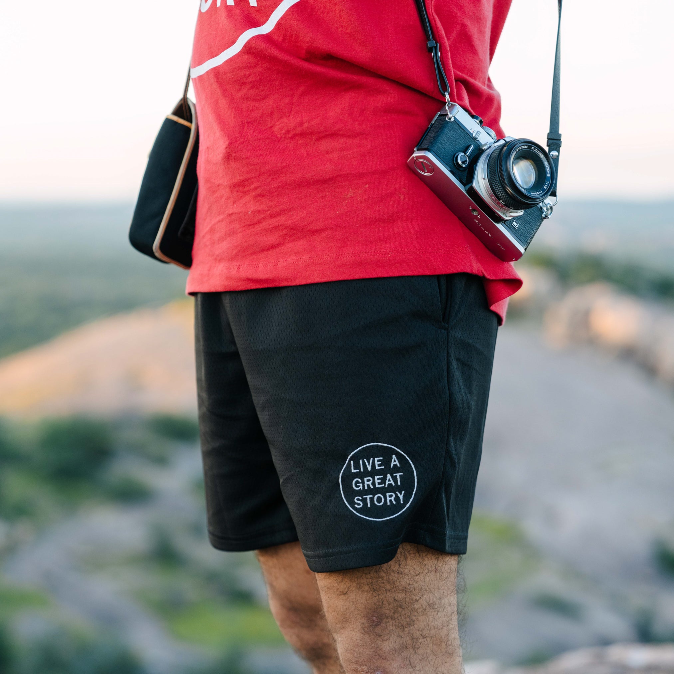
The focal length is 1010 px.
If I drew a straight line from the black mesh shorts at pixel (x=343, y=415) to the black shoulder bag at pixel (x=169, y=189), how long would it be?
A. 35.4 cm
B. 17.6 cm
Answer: A. 35.4 cm
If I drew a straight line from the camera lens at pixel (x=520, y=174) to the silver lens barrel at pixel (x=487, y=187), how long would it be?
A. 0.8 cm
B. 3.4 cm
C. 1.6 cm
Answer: B. 3.4 cm
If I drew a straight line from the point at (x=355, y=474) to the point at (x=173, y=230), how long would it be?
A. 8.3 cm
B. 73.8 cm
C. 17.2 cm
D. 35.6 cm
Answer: D. 35.6 cm
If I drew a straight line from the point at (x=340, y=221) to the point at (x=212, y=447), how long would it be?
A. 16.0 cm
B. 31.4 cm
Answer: B. 31.4 cm
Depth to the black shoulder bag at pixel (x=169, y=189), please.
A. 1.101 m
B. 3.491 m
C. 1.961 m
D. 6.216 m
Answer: A. 1.101 m
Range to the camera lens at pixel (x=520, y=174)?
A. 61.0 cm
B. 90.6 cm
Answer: B. 90.6 cm
